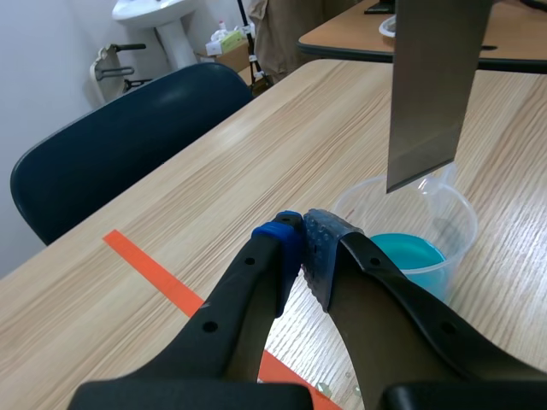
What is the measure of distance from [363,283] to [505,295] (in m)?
0.235

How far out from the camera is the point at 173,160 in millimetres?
525

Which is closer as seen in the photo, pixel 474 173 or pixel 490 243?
pixel 490 243

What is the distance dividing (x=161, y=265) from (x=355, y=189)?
23.3 cm

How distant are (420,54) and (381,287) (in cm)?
10.0

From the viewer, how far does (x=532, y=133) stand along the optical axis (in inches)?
15.05

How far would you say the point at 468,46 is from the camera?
135 mm

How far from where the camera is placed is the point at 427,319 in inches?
2.73

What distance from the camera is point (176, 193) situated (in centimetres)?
46.0

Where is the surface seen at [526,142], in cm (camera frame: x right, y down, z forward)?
(28.3, -7.9, 37.5)

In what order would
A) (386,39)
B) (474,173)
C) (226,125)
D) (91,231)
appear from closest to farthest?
(474,173) < (91,231) < (226,125) < (386,39)

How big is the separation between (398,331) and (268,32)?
3.856ft

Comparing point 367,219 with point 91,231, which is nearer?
point 367,219

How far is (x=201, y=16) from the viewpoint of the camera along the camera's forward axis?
6.754 feet

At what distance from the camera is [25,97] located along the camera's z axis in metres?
1.542

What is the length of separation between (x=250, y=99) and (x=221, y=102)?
6.2 centimetres

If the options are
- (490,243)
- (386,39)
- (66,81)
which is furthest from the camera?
(66,81)

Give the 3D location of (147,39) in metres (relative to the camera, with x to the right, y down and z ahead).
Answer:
(-0.824, -1.107, 2.135)

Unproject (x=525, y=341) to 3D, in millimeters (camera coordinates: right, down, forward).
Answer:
(174, 91, 232)

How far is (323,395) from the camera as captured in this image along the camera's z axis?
237 mm

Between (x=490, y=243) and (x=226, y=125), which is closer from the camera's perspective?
(x=490, y=243)

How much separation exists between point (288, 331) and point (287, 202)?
163 mm

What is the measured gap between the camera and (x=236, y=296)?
7.8 cm
